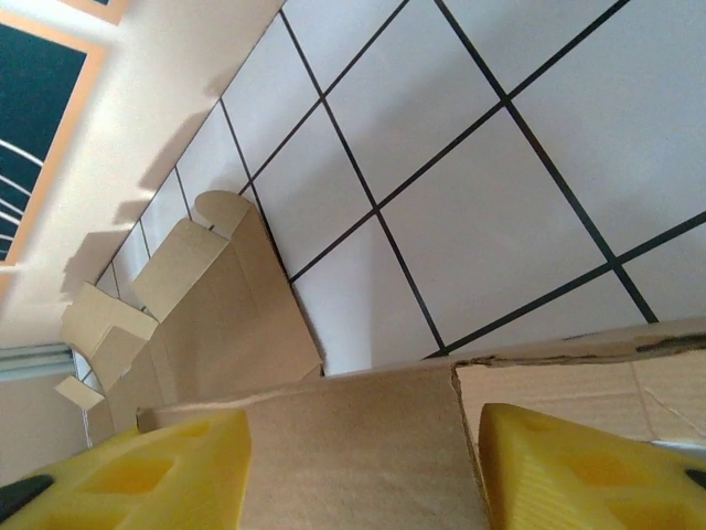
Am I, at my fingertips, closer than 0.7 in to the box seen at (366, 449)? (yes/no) Yes.
